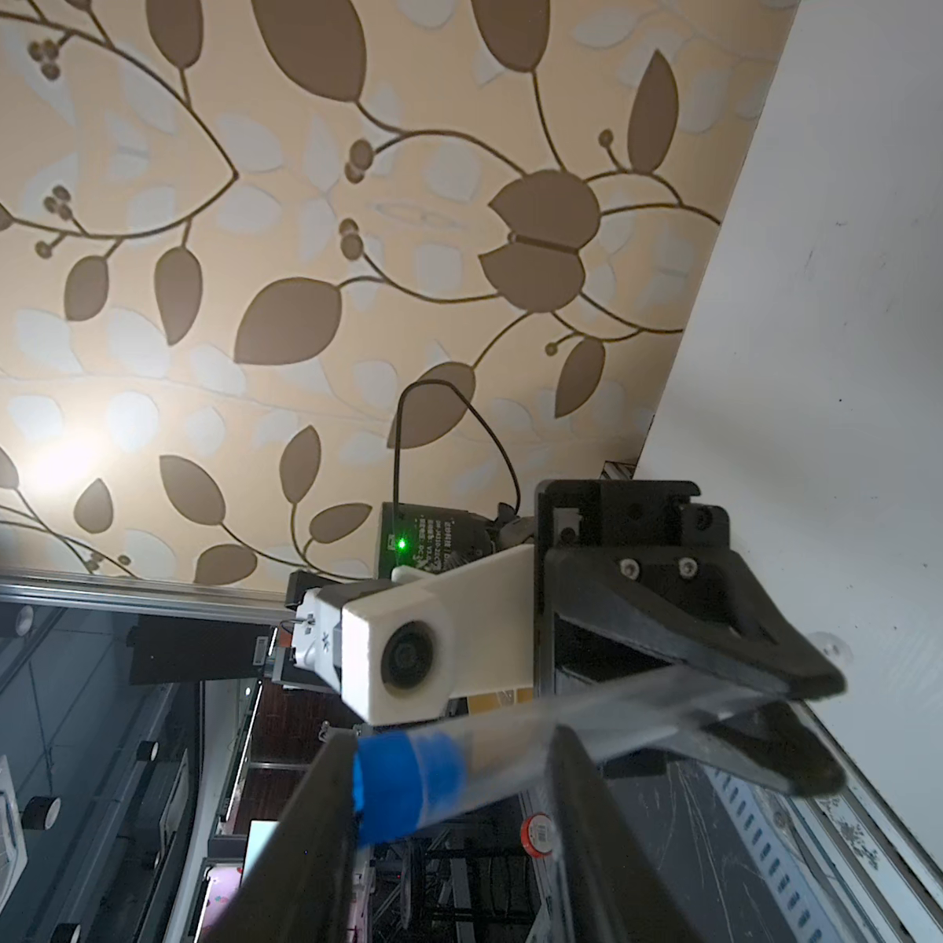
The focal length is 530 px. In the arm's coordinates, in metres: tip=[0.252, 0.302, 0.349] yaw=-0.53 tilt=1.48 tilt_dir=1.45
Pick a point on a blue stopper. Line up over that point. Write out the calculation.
Blue stopper: pixel (407, 782)
Where the gripper would land: right of the picture
Gap right in the picture: about -0.002 m
Gap up in the picture: about -0.003 m
Picture right, in the arm's axes = (cos(yaw), sin(yaw)) = (cos(-0.53), sin(-0.53)) = (0.863, -0.506)
Picture up, in the arm's axes = (-sin(yaw), cos(yaw)) = (0.506, 0.863)
Move = gap right * picture right + gap up * picture up = -0.002 * (0.863, -0.506) + (-0.003) * (0.506, 0.863) = (-0.003, -0.002) m
Goal = tip + move = (0.252, 0.302) + (-0.003, -0.002) = (0.249, 0.300) m
Distance to move = sqrt((-0.003)^2 + (-0.002)^2) = 0.004 m
Lined up before moving (within 0.02 m)? 0.004 < 0.02, so yes
